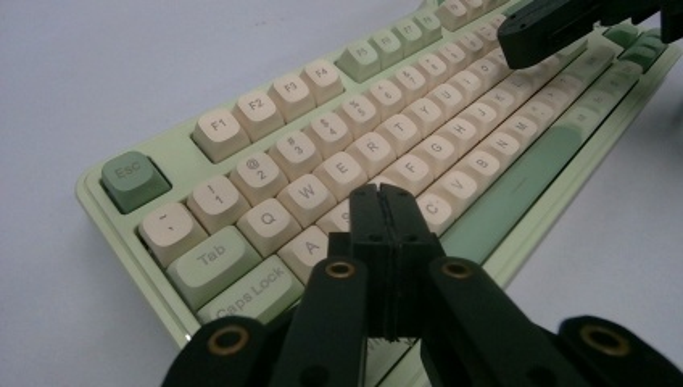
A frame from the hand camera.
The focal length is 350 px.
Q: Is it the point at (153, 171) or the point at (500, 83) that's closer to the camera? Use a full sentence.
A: The point at (153, 171) and the point at (500, 83) differ in depth, and the closer of them is the point at (153, 171).
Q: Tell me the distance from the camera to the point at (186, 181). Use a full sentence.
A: The camera sees the point at (186, 181) at a depth of 139mm.
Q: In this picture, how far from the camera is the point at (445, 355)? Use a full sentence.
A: From where the picture was taken, the point at (445, 355) is about 65mm away.
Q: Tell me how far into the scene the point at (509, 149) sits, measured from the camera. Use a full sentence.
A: From where the picture was taken, the point at (509, 149) is about 165mm away.
